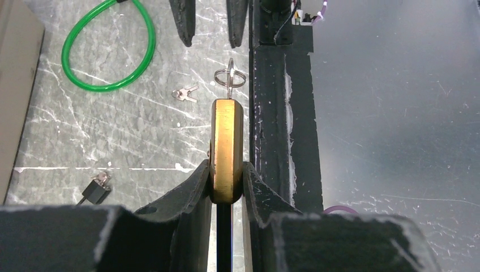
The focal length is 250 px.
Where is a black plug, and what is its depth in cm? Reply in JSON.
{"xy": [97, 191], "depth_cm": 41.1}
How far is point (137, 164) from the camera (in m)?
0.443
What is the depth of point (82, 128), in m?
0.461
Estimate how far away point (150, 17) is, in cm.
53.0
